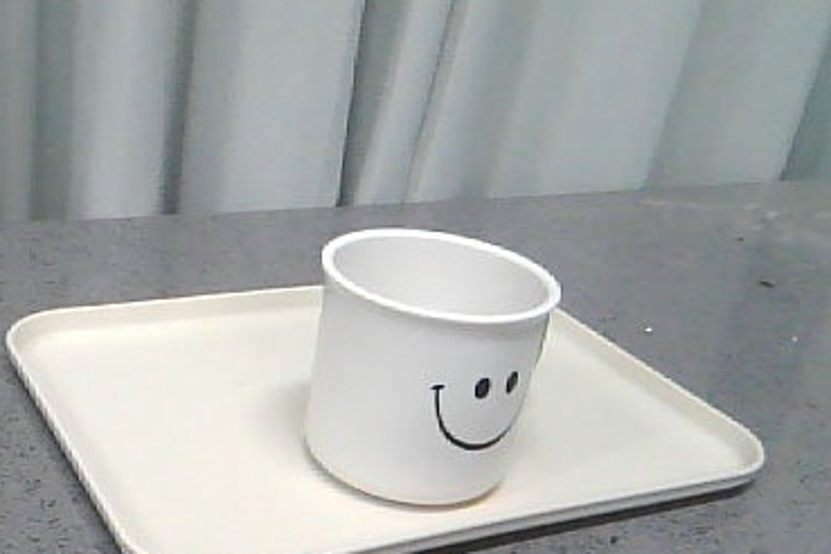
(1) What depth would a depth sensor at the camera report for the mug at [431, 365]?
Solution: 40.2 cm
(2) In the real world, how wide is the mug at [431, 365]?
Solution: 8.4 cm
